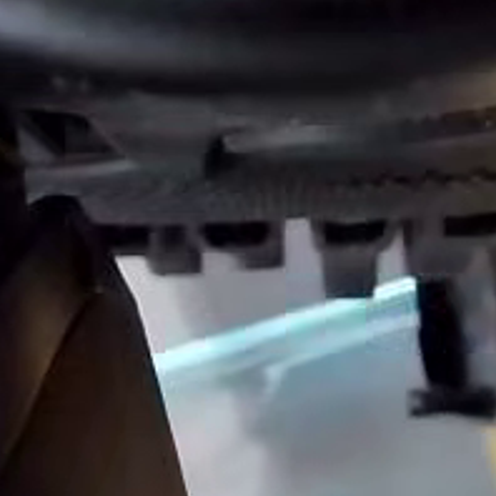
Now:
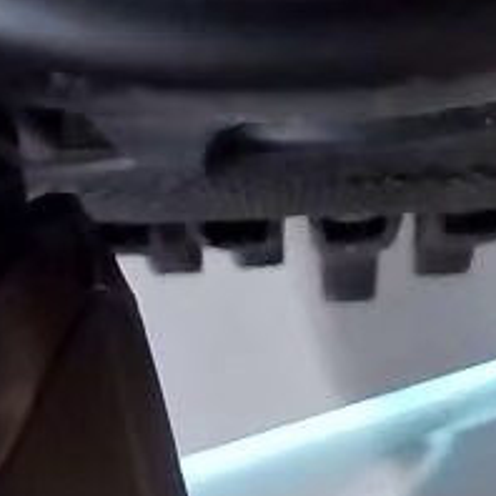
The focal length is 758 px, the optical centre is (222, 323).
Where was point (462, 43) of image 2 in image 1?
on the gripper
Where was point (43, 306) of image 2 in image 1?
on the gripper
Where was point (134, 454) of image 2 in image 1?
on the gripper
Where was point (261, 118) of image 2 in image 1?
on the gripper
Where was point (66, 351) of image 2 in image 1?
on the gripper
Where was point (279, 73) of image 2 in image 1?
on the gripper
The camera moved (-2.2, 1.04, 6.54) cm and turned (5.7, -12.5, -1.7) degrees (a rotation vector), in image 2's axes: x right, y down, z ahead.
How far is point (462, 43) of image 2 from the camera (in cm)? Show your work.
Match in image 1: it moves with the camera, so can't triangulate
Estimated depth ≈ 6.5 cm
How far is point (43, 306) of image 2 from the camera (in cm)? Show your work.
Match in image 1: it moves with the camera, so can't triangulate
Estimated depth ≈ 6.0 cm
